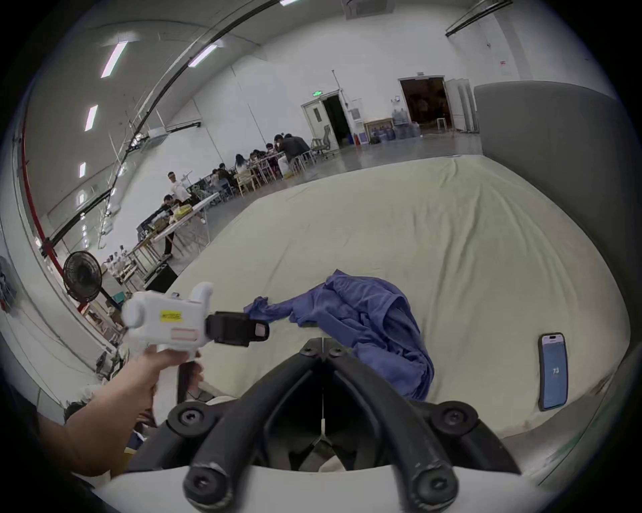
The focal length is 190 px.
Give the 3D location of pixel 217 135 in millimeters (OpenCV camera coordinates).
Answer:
(-4593, -5351, 6483)

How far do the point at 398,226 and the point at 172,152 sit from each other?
12053mm

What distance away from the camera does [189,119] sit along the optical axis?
595.4 cm

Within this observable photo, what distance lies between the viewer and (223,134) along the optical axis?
6.398m

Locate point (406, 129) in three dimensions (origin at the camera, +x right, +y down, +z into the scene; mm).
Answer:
(2579, -3844, 4511)

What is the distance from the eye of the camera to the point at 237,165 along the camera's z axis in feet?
15.341

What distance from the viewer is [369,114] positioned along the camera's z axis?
5.101m

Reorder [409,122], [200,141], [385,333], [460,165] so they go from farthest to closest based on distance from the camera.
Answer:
[200,141]
[409,122]
[460,165]
[385,333]

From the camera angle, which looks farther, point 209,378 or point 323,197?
point 323,197

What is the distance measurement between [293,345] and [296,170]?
205.11 inches

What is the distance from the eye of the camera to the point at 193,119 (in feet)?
19.568

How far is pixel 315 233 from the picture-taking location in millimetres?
744

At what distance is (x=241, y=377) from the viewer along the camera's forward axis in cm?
35.6

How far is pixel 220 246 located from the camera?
1043 millimetres

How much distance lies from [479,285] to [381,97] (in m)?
6.994

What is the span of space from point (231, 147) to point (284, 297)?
878.2 cm

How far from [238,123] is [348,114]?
441.6cm

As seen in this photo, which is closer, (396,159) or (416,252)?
(416,252)

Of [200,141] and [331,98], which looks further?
[200,141]

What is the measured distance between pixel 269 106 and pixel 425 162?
715.7 centimetres

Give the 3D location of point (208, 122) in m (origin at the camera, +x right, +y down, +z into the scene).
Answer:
(-4.986, -5.968, 6.051)

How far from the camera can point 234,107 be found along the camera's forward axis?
5555mm

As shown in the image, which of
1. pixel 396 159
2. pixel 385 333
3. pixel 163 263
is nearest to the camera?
pixel 385 333
